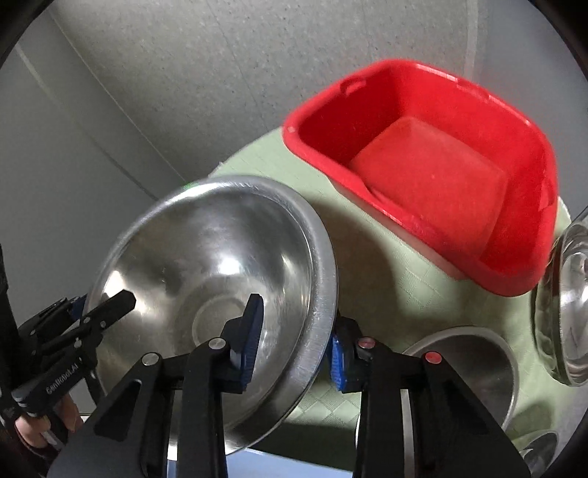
What's the range from the camera to the surface at x=135, y=188, in centimeters?
Answer:
101.0
How far from the camera would you say the surface at x=185, y=104 is, in centimeters?
Answer:
92.5
In three-dimensional space, how far apart are the surface at x=450, y=297 and the surface at x=257, y=125, in centimeters?
Answer:
124.2
How far is the surface at x=257, y=125 from me, looking through this camera, in centimeters?
Answer:
112.5
Is it the case that the surface at x=105, y=317 lies farther from the camera than the surface at x=450, y=297? Reply YES or NO.
Answer:
NO.
